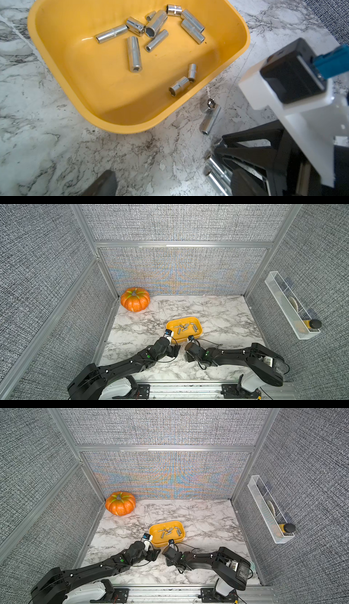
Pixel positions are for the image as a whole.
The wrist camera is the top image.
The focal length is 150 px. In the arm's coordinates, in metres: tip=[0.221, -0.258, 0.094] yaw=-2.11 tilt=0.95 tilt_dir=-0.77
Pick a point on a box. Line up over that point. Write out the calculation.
Box: pixel (99, 75)
Going straight down, the gripper lands at: (148, 171)
Offset right in the picture ≈ -0.069 m
Offset up in the picture ≈ 0.101 m
Picture right, in the arm's axes = (cos(yaw), sin(yaw)) = (cos(-2.11), sin(-2.11)) = (-0.513, -0.858)
Picture up, in the arm's axes = (-sin(yaw), cos(yaw)) = (0.858, -0.513)
Move = offset right × picture right + offset up × picture up = -0.069 × (-0.513, -0.858) + 0.101 × (0.858, -0.513) = (0.122, 0.007) m
Target = tip + move = (0.221, -0.258) + (0.122, 0.007) = (0.343, -0.251) m
Length of the move = √(0.122² + 0.007²) = 0.122 m
Lined up before moving (within 0.02 m)? 0.122 ≥ 0.02, so no
